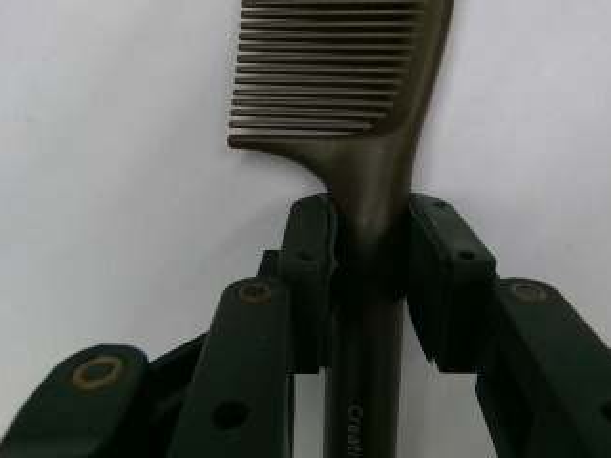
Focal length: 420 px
> Estimate the distance between the camera and the point at (489, 424). Use centimeters. Just the number.
7.0
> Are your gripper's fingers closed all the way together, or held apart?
They are held apart, with an object between them.
> What's the 3D distance the dark brown comb located at (340, 73) to the point at (84, 121) in centimeters? Just the number.
7.1
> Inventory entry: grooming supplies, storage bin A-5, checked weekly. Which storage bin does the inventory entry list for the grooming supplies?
The entry lists storage bin A-5.
> What's the range from the camera to the point at (275, 31) in centimeters? Just the number.
9.3
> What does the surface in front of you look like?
It is a plain, whitish surface.
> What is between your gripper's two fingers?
The handle of a comb
